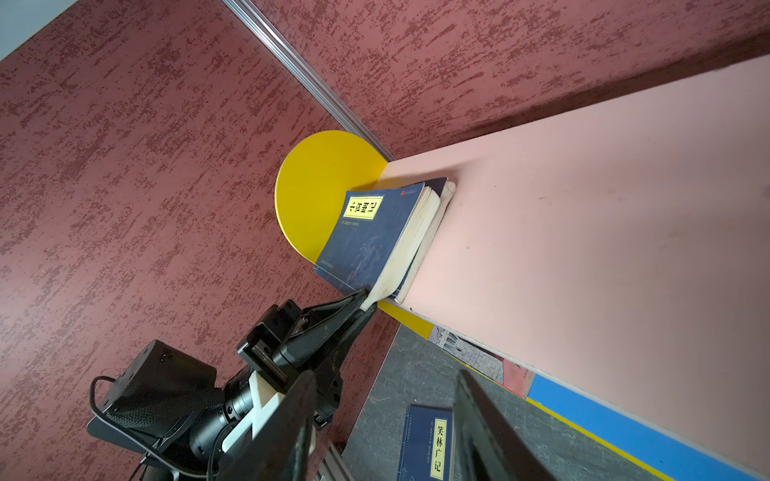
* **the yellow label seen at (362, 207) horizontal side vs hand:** left
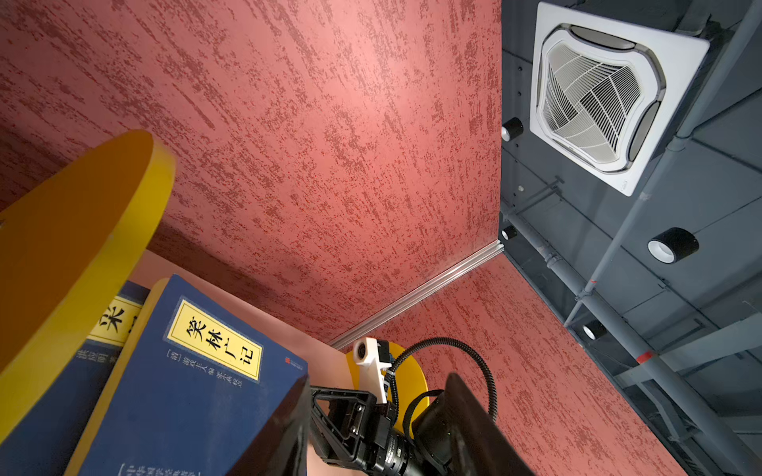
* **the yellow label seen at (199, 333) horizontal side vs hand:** left
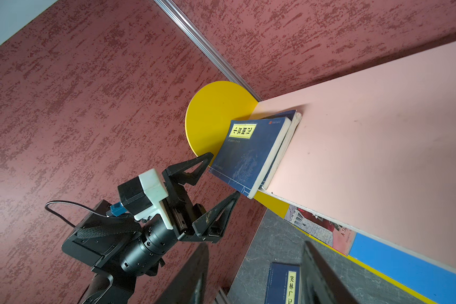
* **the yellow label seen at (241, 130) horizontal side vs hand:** left
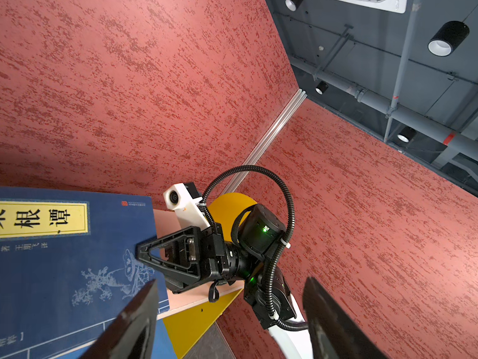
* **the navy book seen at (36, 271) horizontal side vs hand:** left
